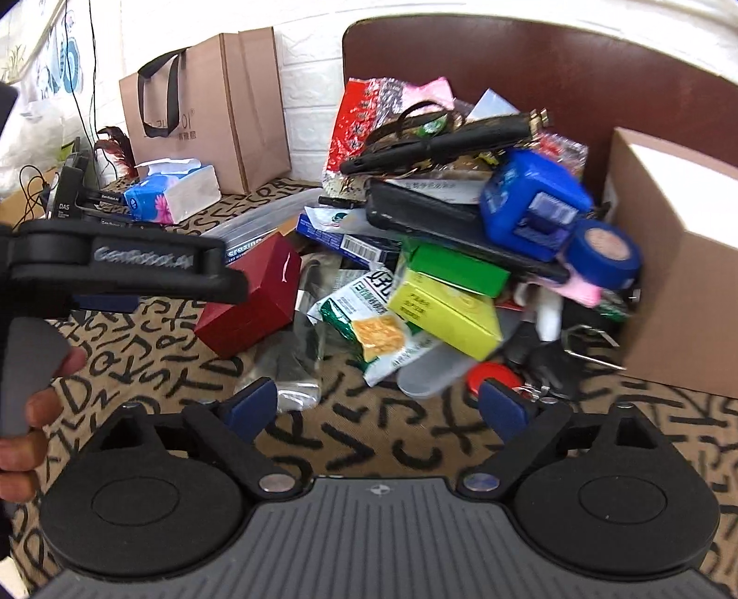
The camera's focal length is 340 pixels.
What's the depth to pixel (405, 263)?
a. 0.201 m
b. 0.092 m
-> a.
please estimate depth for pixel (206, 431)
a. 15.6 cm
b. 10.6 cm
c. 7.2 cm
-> c.
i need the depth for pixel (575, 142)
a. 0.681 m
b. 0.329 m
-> b.
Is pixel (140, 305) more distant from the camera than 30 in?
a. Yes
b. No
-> b.
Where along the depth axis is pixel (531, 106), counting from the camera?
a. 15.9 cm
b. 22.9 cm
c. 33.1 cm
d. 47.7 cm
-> c.
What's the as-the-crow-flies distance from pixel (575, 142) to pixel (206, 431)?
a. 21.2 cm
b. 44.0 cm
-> b.
